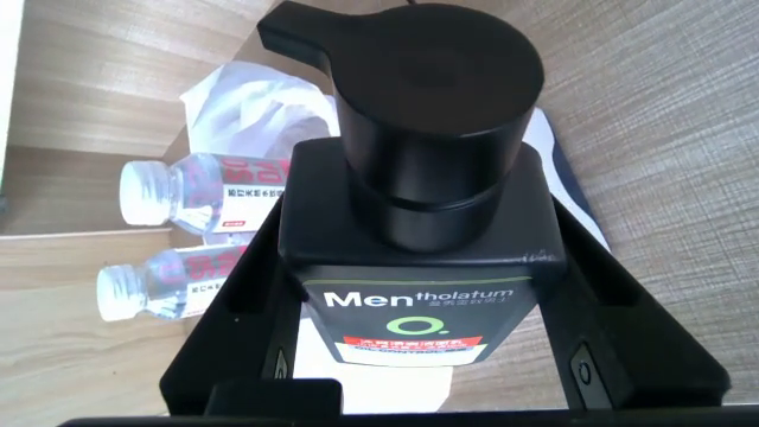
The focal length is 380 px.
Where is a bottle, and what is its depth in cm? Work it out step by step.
Position in the image: (170, 286)
Endpoints: (169, 249), (175, 318)
Apparent size = √((175 - 169)² + (318 - 249)²) = 69 px
True size ≈ 5.3 cm
Distance = focal length · true size / apparent size = 380 · 5.3 / 69 = 29.2 cm
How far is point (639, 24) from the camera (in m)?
0.204
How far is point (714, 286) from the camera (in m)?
0.187
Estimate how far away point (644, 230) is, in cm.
20.5
